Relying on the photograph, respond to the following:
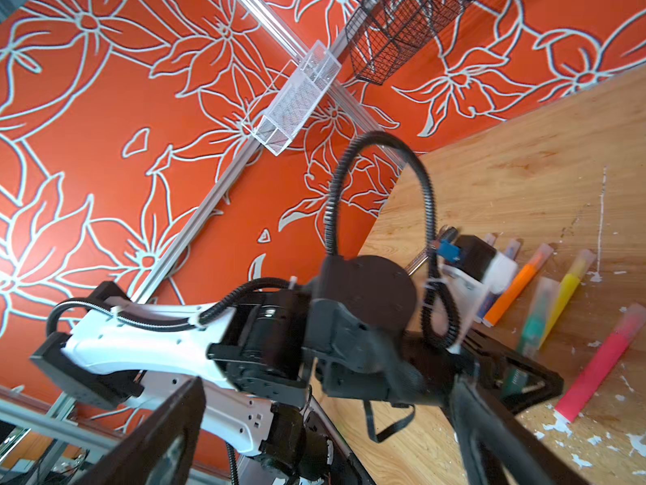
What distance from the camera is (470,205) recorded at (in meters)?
0.56

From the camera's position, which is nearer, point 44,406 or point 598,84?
point 598,84

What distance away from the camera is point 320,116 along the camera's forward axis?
85.0 centimetres

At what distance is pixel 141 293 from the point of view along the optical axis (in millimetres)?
648

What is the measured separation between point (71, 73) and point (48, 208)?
283 millimetres

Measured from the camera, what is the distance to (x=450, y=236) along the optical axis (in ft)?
1.76

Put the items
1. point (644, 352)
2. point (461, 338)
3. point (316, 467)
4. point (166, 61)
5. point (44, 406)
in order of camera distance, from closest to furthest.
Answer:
point (461, 338) → point (644, 352) → point (316, 467) → point (44, 406) → point (166, 61)

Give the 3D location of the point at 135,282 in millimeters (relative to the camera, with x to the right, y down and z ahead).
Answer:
(-437, 86, 652)

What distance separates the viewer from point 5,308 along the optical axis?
1.846ft

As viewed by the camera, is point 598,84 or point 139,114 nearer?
point 598,84

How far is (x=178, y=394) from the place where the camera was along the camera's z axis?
0.08m

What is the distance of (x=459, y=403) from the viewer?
0.09 metres

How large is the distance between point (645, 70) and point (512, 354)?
511 mm

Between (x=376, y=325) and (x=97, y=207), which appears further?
(x=97, y=207)

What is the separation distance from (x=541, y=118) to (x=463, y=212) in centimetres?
22.8

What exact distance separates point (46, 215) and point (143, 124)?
27.2 cm

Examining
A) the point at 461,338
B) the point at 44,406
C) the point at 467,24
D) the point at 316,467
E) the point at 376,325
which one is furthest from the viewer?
the point at 44,406

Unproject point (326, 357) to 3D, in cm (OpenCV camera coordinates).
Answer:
(0.3, 7.8, 20.1)

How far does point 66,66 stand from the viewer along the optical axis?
600 mm

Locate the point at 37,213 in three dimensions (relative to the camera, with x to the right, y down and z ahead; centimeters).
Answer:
(-59.6, -5.8, 58.2)

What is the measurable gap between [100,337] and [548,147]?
699mm

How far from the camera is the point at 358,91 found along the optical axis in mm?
831

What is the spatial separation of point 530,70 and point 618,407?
1.860ft
